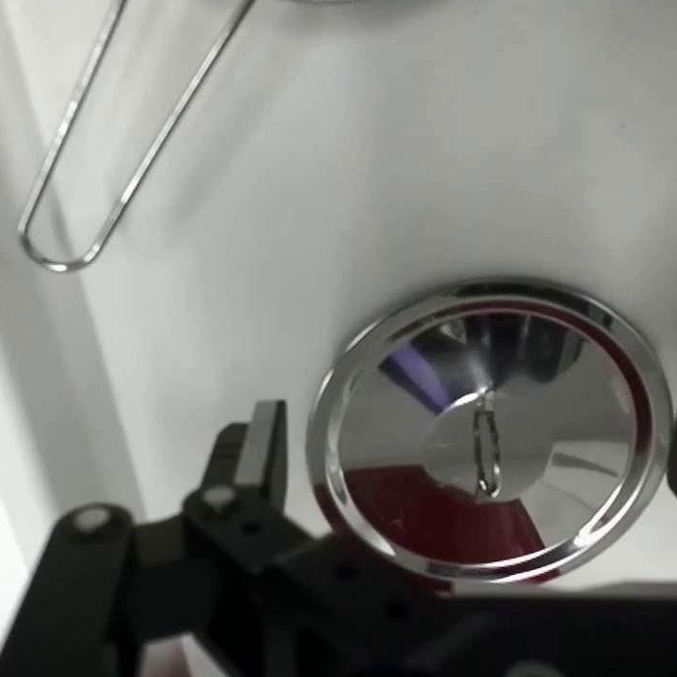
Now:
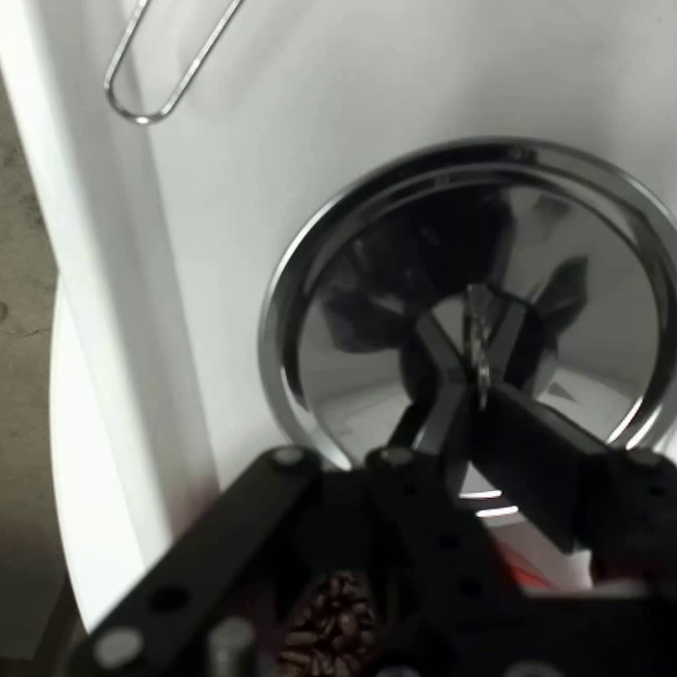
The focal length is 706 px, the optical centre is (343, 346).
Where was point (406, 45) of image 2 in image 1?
[355, 165]
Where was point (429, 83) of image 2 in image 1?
[382, 202]
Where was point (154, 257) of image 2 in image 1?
[92, 406]
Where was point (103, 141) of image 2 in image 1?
[23, 283]
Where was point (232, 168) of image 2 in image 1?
[173, 304]
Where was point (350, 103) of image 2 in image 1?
[298, 228]
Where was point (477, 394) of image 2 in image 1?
moved
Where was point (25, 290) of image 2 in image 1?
out of view
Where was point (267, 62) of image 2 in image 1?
[203, 190]
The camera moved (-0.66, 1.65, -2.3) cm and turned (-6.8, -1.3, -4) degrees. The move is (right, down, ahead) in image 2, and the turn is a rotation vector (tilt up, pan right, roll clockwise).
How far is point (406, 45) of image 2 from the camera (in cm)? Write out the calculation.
In image 1: (355, 165)
Lens distortion: small
With the camera's turn undone = (355, 165) rotated by (6.8, 1.3, 4) degrees = (388, 74)
Disparity in y = 74 − 45 = 29 px
Pixels from centre = 74 − 346 = -272 px
Depth = (focal length × move down − pixels from centre × move ahead) ÷ disparity = (706 × 1.65 − (-272) × (-2.3)) ÷ 29 = (1164.9 − 625.6) ÷ 29 = 539.3 ÷ 29 = 18.6 cm
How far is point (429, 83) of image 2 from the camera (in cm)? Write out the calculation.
In image 1: (382, 202)
Lens distortion: small
With the camera's turn undone = (382, 202) rotated by (6.8, 1.3, 4) degrees = (413, 116)
Disparity in y = 116 − 83 = 33 px
Pixels from centre = 116 − 346 = -230 px
Depth = (focal length × move down − pixels from centre × move ahead) ÷ disparity = (706 × 1.65 − (-230) × (-2.3)) ÷ 33 = (1164.9 − 529) ÷ 33 = 635.9 ÷ 33 = 19.3 cm
